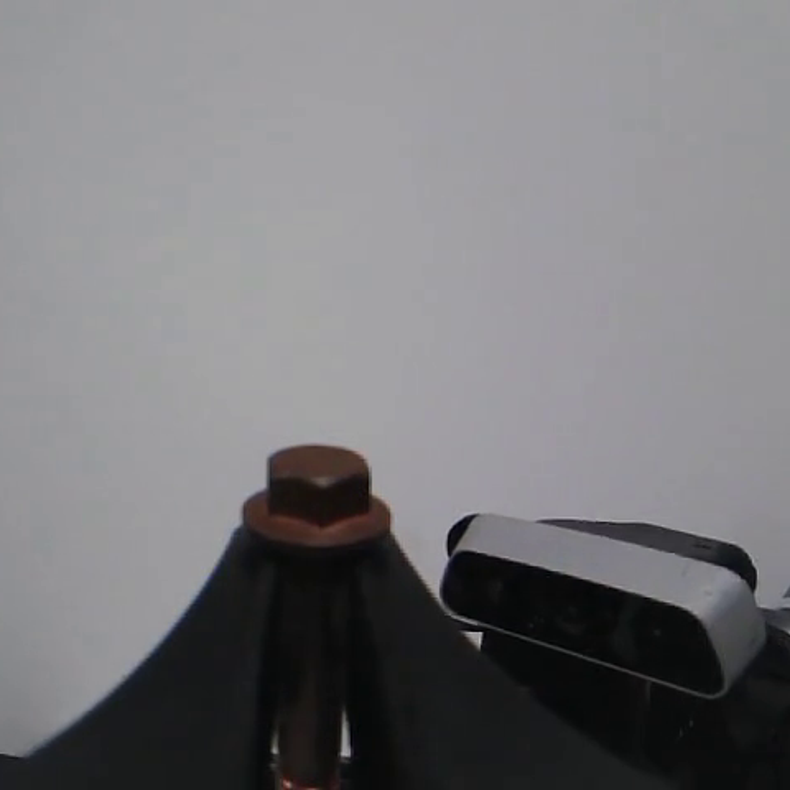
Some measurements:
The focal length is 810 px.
need width of the bolt at (316, 481)
About 13 mm, judging by the image.

